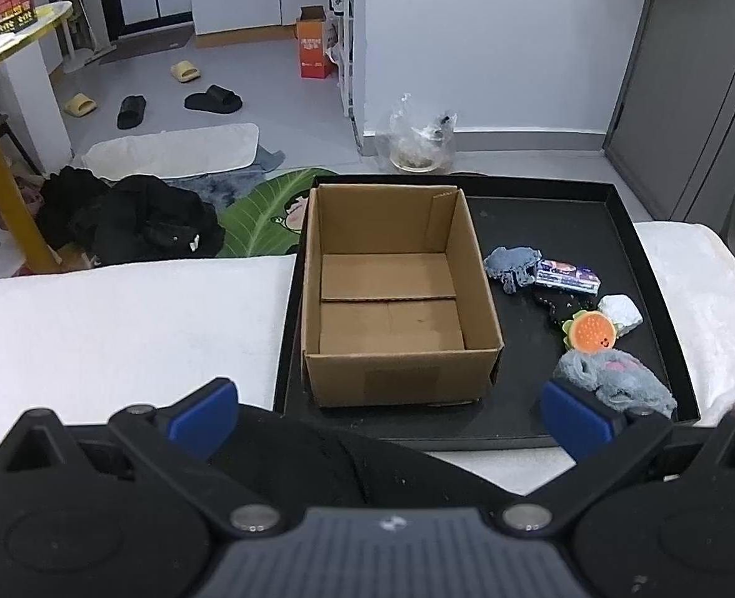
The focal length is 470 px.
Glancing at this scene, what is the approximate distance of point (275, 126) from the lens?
4.870 feet

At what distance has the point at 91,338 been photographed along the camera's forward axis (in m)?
0.429

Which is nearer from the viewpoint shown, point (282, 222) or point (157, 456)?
point (157, 456)

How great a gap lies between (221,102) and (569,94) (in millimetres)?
1203

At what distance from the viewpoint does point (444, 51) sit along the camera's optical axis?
1145 millimetres

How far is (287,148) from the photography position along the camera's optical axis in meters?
1.395

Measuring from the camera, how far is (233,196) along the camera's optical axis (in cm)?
123.6

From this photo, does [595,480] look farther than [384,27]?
No

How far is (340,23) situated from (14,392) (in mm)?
1484

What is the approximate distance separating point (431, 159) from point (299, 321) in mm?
936

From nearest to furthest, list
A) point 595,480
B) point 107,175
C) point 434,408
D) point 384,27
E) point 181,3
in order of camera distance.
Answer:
point 595,480, point 434,408, point 384,27, point 107,175, point 181,3

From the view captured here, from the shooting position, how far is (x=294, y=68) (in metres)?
1.790

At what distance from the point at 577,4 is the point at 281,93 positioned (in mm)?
1117

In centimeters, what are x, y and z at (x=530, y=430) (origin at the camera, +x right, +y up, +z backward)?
(14.0, -11.6, -37.5)

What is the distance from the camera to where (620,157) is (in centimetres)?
135.9

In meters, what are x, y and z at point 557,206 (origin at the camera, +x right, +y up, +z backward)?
(0.241, 0.115, -0.545)

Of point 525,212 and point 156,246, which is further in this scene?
point 156,246

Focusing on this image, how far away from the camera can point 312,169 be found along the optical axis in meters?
1.321

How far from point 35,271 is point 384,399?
3.292 ft

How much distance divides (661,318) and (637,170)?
1113 mm

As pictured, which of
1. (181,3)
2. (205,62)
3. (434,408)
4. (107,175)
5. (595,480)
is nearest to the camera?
(595,480)

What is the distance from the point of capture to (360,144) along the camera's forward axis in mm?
1355

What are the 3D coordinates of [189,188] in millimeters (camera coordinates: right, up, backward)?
(-525, 315, -1261)
